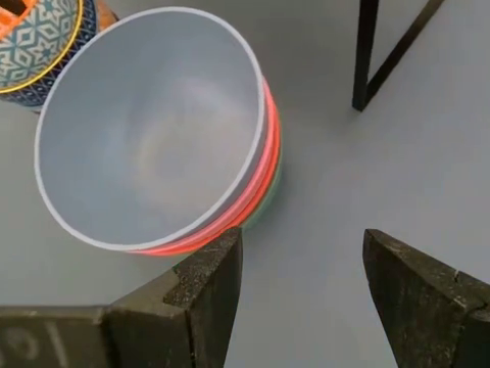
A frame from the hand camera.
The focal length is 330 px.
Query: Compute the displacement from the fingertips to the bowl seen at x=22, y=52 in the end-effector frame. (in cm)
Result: 18.3 centimetres to the left, 6.3 centimetres up and 14.7 centimetres forward to reach the bowl seen at x=22, y=52.
